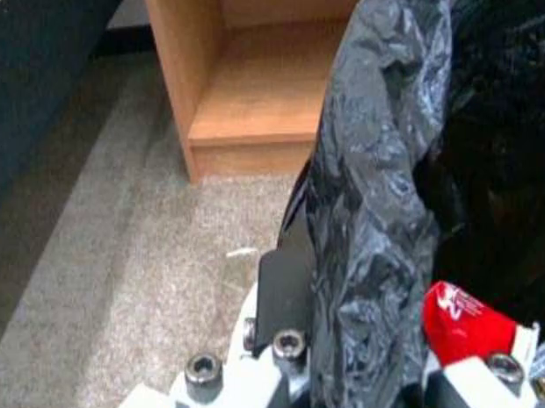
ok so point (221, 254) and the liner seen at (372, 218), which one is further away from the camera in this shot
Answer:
Point (221, 254)
